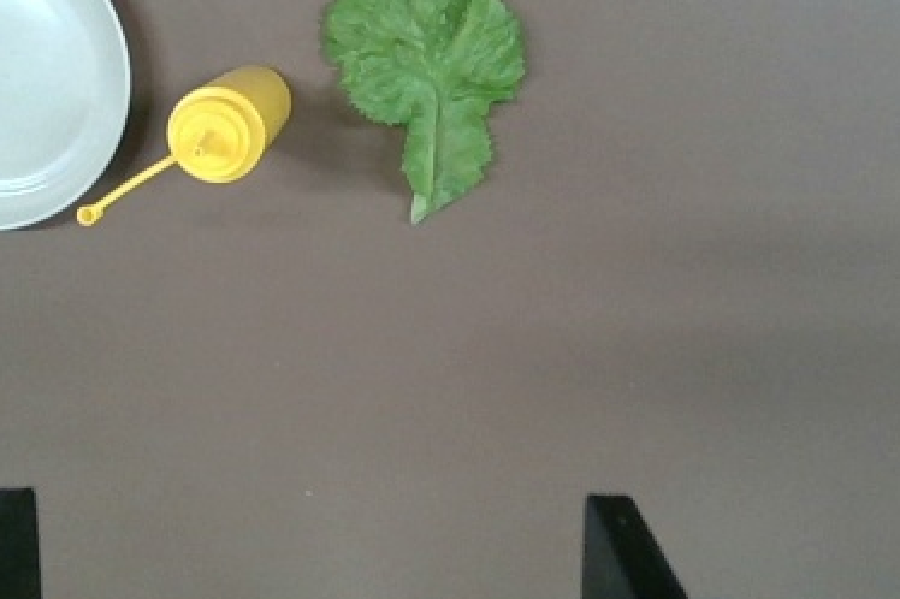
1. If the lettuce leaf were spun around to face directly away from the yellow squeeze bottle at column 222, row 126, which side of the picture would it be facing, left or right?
Right
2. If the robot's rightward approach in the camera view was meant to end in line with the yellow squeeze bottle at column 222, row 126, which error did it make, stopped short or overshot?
Overshot
